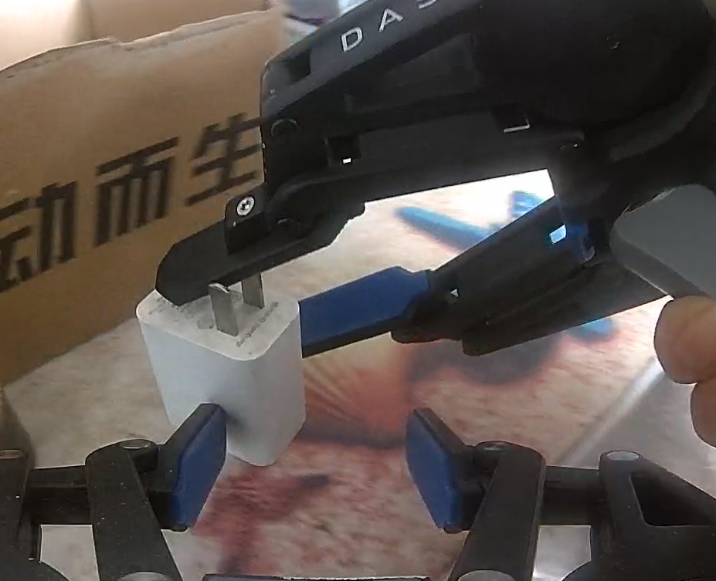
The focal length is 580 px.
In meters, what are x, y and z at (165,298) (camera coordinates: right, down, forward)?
(-0.052, 0.002, 0.152)

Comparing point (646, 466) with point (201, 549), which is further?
point (201, 549)

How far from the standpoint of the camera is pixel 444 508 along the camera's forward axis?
0.101m

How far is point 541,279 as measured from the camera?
14.8cm

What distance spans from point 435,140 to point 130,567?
8.8cm

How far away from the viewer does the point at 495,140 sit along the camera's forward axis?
0.106 meters

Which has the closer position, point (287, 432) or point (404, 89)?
point (404, 89)

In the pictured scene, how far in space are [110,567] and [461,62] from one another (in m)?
0.095

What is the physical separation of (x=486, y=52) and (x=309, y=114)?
0.033 metres

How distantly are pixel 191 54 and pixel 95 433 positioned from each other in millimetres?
127

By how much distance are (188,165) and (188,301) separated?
0.072 meters

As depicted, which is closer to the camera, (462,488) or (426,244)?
(462,488)

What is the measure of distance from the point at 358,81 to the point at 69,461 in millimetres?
144

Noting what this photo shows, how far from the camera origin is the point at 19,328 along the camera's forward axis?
17.6 cm

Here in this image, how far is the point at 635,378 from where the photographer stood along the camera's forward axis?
0.631 ft

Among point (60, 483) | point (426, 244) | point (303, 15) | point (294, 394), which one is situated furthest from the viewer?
point (303, 15)

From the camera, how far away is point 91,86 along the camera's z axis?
0.502 ft

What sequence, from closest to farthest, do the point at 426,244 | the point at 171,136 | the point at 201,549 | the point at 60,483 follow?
the point at 60,483
the point at 201,549
the point at 171,136
the point at 426,244

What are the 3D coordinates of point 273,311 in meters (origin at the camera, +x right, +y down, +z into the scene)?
(-0.022, 0.005, 0.150)

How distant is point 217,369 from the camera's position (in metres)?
0.143

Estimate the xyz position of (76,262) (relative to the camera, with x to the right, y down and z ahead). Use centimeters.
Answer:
(-9.5, -0.9, 18.1)

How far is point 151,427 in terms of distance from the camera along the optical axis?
0.173 metres

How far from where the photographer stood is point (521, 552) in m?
0.069
